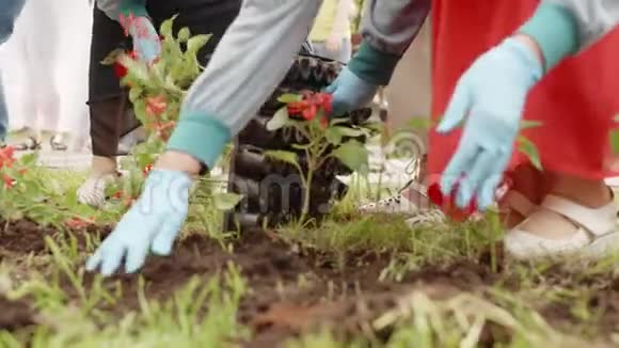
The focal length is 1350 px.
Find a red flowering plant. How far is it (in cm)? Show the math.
Position in the image: (156, 103)
Opposite edges: (122, 211), (173, 17)
Apparent size = sqrt((173 - 122)^2 + (211 - 17)^2) = 201 px
Physical size: about 30.1 cm
Distance from the camera = focal length * physical size / apparent size = 1350 * 30.1 / 201 = 202.2 cm
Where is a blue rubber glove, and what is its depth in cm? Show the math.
Position in the image: (488, 120)
Opposite edges: (460, 207), (513, 38)
Apparent size = sqrt((513 - 460)^2 + (207 - 38)^2) = 177 px
Physical size: about 19.3 cm
Distance from the camera = focal length * physical size / apparent size = 1350 * 19.3 / 177 = 147.2 cm
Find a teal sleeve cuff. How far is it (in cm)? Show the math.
Position in the image: (200, 138)
Opposite edges: (174, 131), (226, 144)
Apparent size = sqrt((226 - 174)^2 + (144 - 131)^2) = 54 px
Physical size: about 6.9 cm
Distance from the camera = focal length * physical size / apparent size = 1350 * 6.9 / 54 = 172.5 cm
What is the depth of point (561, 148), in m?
1.819
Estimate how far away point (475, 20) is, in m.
1.947
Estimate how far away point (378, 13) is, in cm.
200.3
